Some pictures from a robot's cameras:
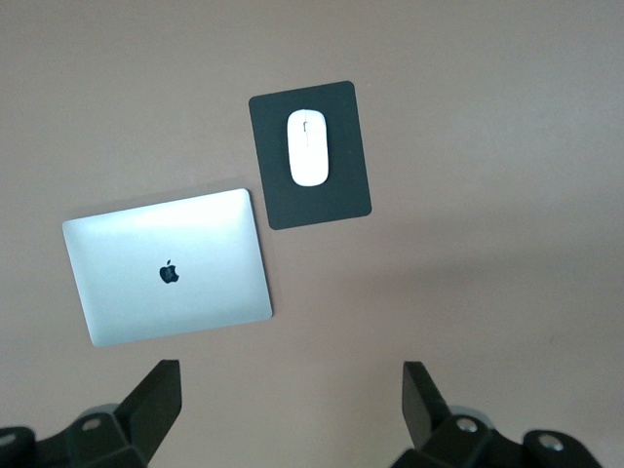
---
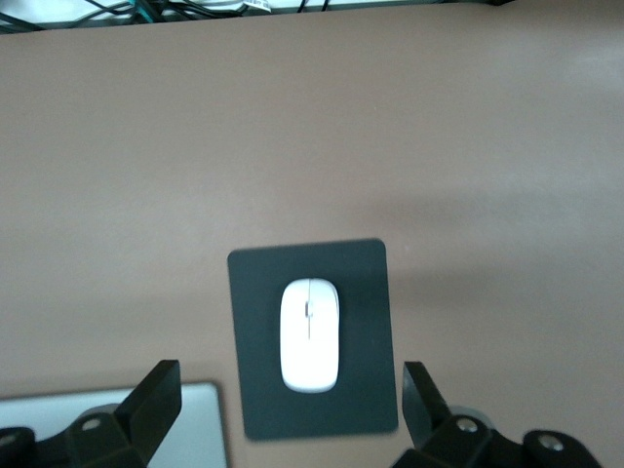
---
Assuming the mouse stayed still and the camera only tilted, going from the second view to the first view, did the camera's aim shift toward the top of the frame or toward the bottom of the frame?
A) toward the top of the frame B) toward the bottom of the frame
B)

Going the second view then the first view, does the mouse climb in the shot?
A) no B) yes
B)

